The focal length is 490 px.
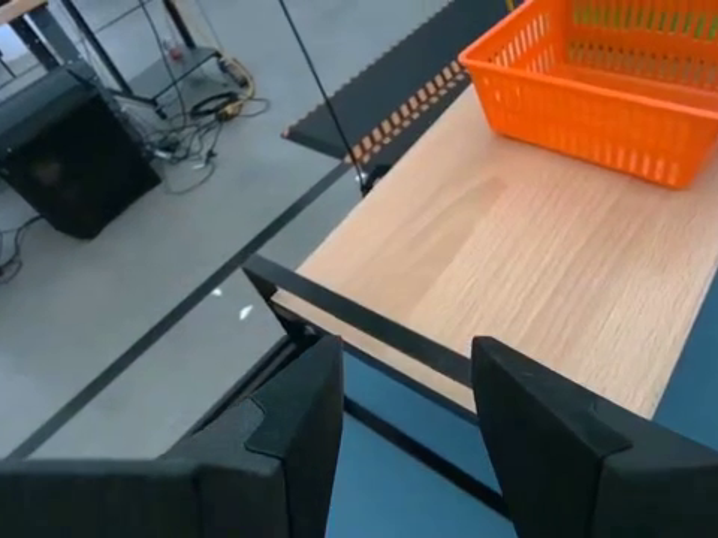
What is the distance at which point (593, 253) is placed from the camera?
0.816 feet

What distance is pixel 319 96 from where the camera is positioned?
2.598m

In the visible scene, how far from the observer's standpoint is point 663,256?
23.7 centimetres

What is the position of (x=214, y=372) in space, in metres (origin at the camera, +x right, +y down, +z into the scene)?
(-0.472, 0.340, 1.580)

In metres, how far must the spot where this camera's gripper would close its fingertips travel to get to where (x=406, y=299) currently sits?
0.153

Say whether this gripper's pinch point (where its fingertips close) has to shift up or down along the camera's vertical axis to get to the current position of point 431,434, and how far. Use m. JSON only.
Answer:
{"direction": "down", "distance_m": 0.103}

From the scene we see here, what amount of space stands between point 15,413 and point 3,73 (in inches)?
78.72

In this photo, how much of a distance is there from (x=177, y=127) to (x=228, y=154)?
499 mm

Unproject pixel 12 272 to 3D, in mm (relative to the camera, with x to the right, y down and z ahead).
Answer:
(-1648, 18, 2291)

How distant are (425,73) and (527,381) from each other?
8.205 ft

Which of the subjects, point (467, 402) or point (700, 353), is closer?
point (467, 402)

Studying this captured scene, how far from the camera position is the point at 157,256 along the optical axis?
207.0 centimetres

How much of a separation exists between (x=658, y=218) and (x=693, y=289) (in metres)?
0.047

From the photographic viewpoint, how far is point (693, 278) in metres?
0.225

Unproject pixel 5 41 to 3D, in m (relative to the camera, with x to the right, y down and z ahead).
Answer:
(-1.846, -1.190, 2.520)

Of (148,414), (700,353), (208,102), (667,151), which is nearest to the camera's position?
(667,151)

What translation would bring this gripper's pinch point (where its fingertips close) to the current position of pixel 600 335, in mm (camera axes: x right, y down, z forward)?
(100, 10, 110)

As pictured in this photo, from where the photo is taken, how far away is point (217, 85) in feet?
9.582

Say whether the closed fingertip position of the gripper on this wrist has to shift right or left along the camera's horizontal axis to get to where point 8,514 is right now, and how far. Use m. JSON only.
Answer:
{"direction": "left", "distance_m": 0.038}

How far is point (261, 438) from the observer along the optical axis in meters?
0.062

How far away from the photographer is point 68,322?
6.405 ft

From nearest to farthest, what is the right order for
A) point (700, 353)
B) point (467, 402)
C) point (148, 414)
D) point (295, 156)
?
point (467, 402) → point (700, 353) → point (148, 414) → point (295, 156)

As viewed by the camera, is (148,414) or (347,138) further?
(347,138)

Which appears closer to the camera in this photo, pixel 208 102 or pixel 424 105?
pixel 424 105

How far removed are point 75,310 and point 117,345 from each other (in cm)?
35.3

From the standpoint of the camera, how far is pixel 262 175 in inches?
88.43

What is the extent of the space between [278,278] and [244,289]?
1.597 meters
